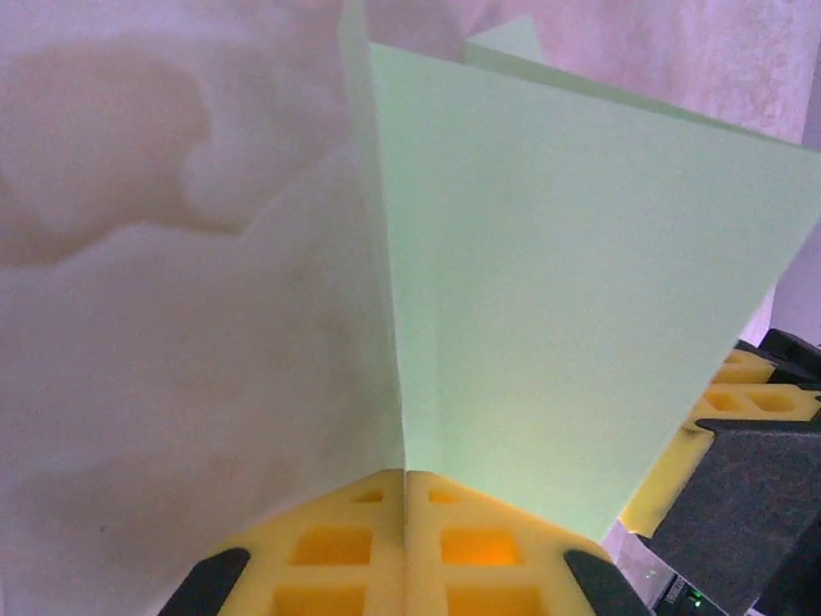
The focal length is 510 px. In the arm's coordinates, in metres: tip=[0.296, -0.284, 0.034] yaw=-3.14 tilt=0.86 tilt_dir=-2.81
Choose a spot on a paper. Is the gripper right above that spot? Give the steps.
Paper: at (552, 282)
Going straight down, the gripper lands at: (334, 459)
Error right in the picture ≈ 0.018 m
Error up in the picture ≈ 0.040 m
Picture right, in the arm's axes = (cos(yaw), sin(yaw)) = (cos(-3.14), sin(-3.14)) = (-1.000, -0.002)
Picture up, in the arm's axes = (-sin(yaw), cos(yaw)) = (0.002, -1.000)
Move = error right × picture right + error up × picture up = 0.018 × (-1.000, -0.002) + 0.040 × (0.002, -1.000) = (-0.018, -0.040) m
Target = tip + move = (0.296, -0.284) + (-0.018, -0.040) = (0.278, -0.324) m
Distance to move = √((-0.018)² + (-0.040)²) = 0.044 m
Lined up (within 0.02 m)? 0.044 ≥ 0.02, so no
